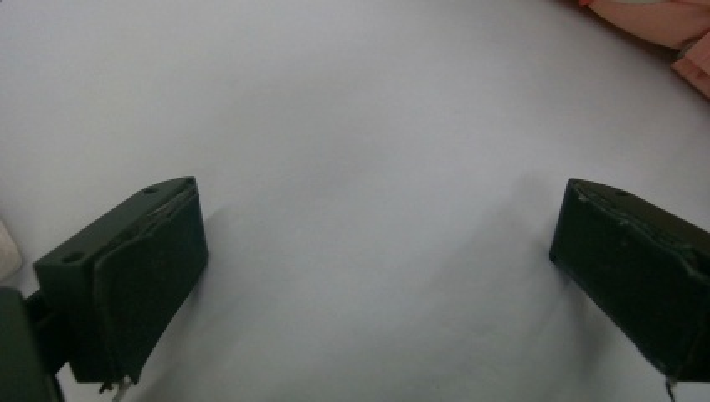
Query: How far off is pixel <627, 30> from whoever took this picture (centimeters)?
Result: 13.0 cm or so.
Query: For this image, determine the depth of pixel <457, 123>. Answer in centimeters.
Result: I'd say 11.5 cm.
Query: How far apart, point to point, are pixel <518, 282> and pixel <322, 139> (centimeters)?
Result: Somewhere around 6.9 cm.
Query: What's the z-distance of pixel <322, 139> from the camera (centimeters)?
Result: 11.2 cm or so.
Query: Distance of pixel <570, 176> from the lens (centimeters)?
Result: Maybe 10.9 cm.
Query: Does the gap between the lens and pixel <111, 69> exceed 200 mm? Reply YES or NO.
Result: NO
